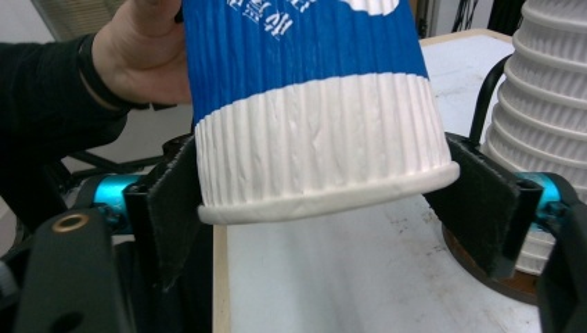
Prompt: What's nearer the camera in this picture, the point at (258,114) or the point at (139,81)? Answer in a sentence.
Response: Of the point at (258,114) and the point at (139,81), the lower depth value goes to the point at (258,114).

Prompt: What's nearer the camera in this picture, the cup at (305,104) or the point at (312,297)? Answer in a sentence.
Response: Of the cup at (305,104) and the point at (312,297), the lower depth value goes to the cup at (305,104).

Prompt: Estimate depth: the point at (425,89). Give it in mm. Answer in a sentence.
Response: The camera is separated from the point at (425,89) by 75 mm.

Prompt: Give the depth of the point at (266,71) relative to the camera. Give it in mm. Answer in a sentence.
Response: The camera sees the point at (266,71) at a depth of 68 mm.

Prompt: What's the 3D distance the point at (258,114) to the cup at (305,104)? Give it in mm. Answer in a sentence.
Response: The actual distance between the point at (258,114) and the cup at (305,104) is close to 11 mm.

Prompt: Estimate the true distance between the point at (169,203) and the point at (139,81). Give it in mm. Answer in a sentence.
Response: Between the point at (169,203) and the point at (139,81), the distance is 174 mm.

